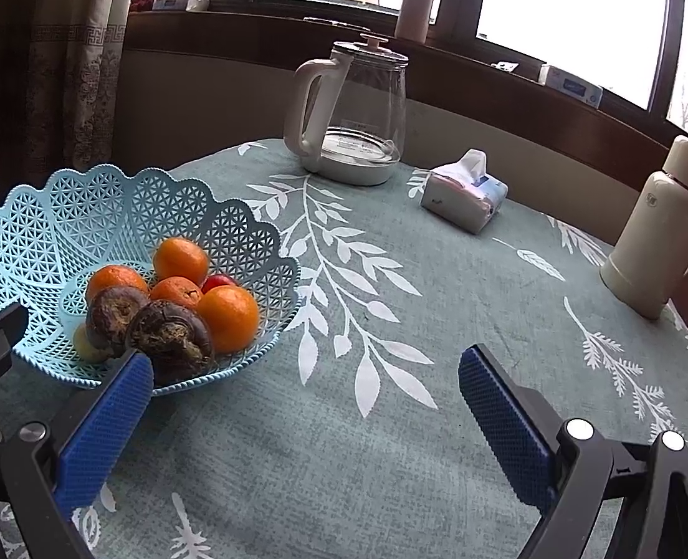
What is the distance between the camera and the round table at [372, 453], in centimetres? 20.4
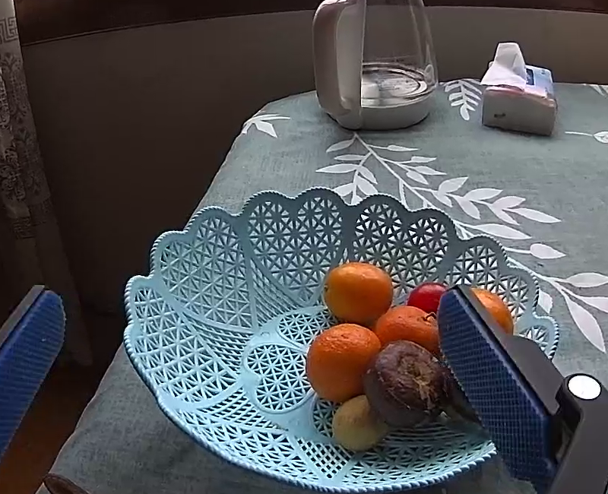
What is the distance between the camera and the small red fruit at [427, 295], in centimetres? 26.7
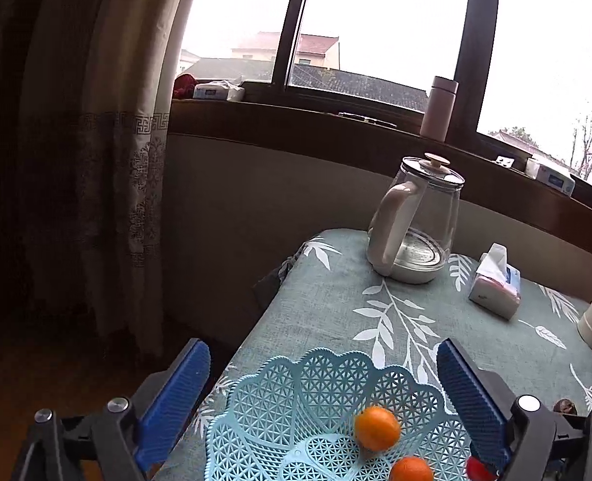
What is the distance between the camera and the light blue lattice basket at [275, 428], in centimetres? 20.8
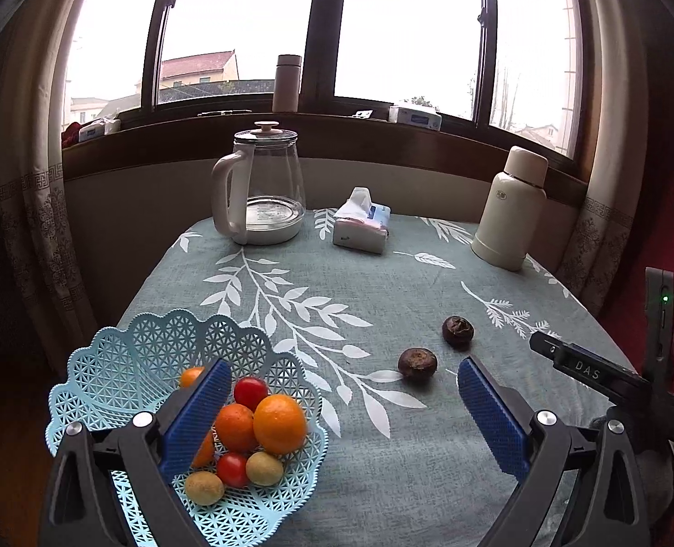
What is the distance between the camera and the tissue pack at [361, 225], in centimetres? 47.9
